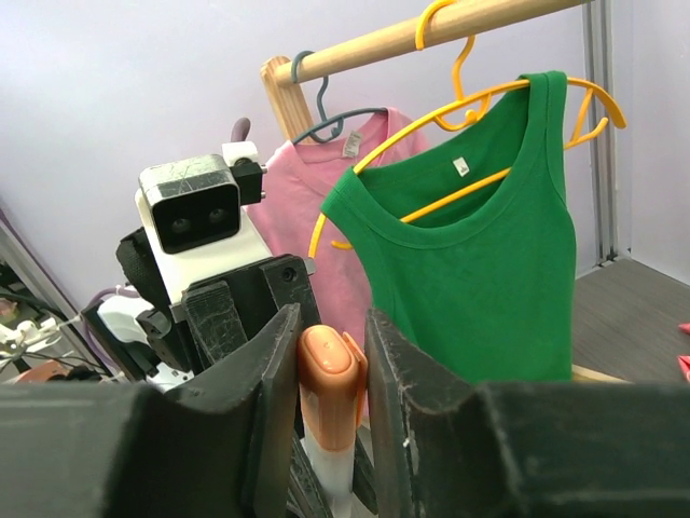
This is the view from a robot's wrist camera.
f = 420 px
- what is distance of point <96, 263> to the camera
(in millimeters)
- Roughly 682 millimeters.
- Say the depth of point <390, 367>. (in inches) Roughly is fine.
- Close to 4 inches.
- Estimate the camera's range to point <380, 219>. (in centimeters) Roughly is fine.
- Close to 41 centimeters.
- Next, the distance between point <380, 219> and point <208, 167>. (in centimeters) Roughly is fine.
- About 23 centimeters, straight-line.
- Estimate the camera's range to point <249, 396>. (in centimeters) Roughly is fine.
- The depth is 7 centimeters.
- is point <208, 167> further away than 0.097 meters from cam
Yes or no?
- Yes.
